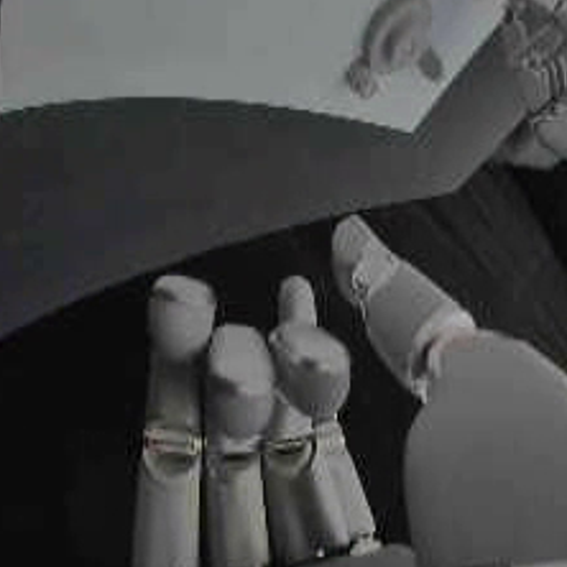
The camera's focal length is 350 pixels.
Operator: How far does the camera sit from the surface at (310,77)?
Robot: 23.8 cm.
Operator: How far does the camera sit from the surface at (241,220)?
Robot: 33.8 cm.
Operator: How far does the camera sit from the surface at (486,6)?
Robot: 25.9 cm.
